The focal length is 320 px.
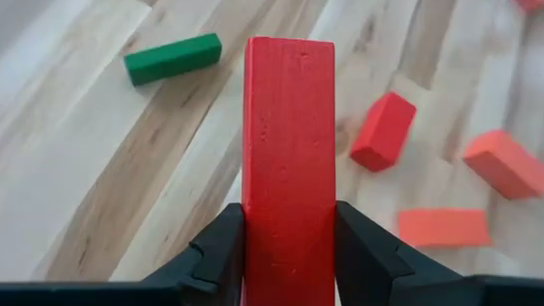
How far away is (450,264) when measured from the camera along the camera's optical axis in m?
0.275

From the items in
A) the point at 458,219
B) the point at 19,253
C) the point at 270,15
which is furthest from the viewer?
the point at 270,15

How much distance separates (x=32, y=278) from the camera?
0.194m

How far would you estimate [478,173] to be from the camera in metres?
0.313

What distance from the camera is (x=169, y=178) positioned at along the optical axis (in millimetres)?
235

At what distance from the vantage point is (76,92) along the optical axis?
23.6 centimetres

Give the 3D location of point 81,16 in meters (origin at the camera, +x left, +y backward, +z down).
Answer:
(0.154, -0.256, -0.111)

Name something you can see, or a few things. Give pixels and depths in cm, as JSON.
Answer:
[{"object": "long red block", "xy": [287, 185], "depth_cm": 9.8}]

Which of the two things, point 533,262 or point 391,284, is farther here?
point 533,262

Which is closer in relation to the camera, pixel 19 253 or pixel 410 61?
pixel 19 253

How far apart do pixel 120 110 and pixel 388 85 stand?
0.242 meters

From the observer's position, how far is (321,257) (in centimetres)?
9.6

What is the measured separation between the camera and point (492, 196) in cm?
31.0

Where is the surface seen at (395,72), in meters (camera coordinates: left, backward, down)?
(-0.121, -0.325, -0.079)

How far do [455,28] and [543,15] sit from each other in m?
0.142

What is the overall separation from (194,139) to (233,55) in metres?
0.085

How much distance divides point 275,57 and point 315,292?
2.87 inches

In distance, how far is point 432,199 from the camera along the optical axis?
29.1 cm
